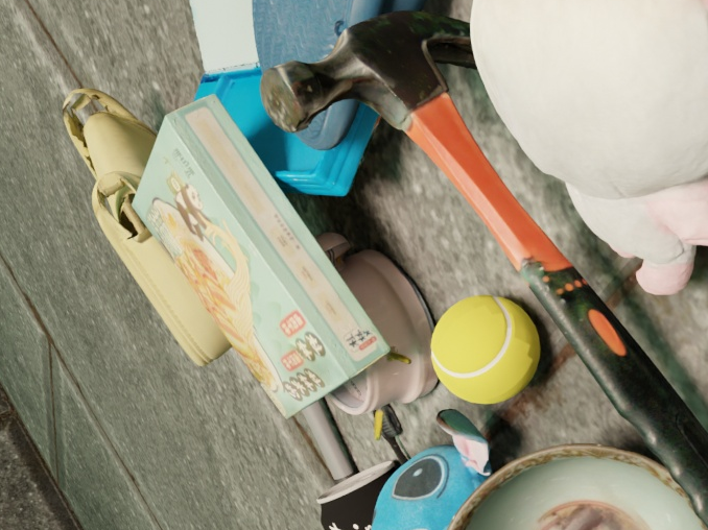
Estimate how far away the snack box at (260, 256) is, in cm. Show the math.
Opposite edges: (164, 117), (347, 381)
True size ≈ 21.5 cm
Apparent size = √((347 − 164)² + (381 − 117)²) = 321 px
Focal length ≈ 960 px
Depth = focal length × true size ÷ apparent size = 960 × 21.5 ÷ 321 = 64.3 cm
